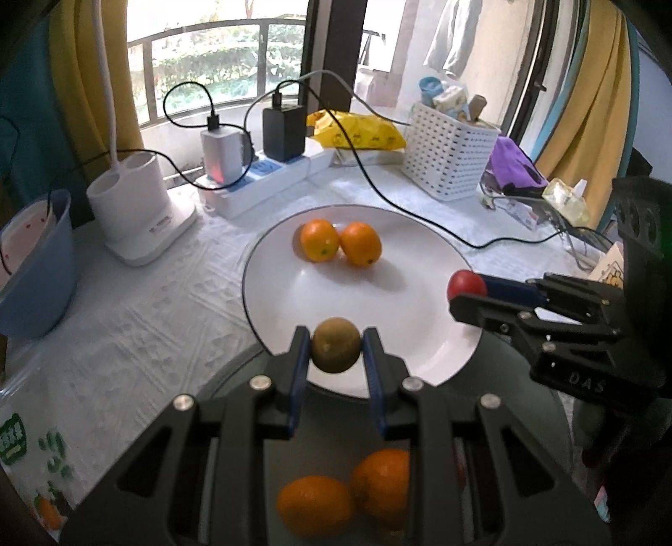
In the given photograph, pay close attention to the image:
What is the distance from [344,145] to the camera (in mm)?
331

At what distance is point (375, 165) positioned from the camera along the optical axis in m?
0.36

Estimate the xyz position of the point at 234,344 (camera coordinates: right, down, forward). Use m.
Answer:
(-0.069, 0.050, 0.164)

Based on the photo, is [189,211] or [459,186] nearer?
[189,211]

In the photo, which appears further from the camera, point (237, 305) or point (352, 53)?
point (352, 53)

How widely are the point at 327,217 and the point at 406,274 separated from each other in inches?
3.39

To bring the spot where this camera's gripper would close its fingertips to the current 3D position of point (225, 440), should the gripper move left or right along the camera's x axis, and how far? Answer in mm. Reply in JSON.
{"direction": "left", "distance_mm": 28}

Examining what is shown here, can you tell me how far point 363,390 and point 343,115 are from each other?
336 millimetres

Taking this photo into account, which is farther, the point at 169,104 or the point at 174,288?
the point at 169,104

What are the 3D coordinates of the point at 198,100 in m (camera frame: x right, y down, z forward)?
(-0.900, -1.138, 1.248)

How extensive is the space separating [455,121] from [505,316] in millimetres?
235

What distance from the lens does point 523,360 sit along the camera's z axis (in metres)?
0.17

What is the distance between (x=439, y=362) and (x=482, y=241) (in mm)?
190

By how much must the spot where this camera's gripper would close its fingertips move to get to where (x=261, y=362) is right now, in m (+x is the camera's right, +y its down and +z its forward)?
(-0.048, 0.024, 0.026)

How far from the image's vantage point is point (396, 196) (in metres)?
0.31

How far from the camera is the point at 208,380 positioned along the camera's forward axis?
14.3 centimetres

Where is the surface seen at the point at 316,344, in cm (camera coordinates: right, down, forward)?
(-0.8, 3.4, 11.6)

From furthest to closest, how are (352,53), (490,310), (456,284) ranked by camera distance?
(352,53), (456,284), (490,310)

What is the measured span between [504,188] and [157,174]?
19.15 inches

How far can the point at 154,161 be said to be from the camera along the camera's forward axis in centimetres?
19.9

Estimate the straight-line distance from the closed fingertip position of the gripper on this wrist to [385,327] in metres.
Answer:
0.06

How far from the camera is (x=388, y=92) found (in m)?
1.68

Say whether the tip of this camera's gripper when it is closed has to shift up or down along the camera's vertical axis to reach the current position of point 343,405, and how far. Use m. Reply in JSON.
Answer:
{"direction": "down", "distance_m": 0.048}

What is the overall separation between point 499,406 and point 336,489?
0.08 meters

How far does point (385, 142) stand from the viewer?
341 millimetres

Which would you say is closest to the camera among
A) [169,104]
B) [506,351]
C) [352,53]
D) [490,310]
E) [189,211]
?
[490,310]

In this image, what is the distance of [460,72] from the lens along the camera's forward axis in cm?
89.4
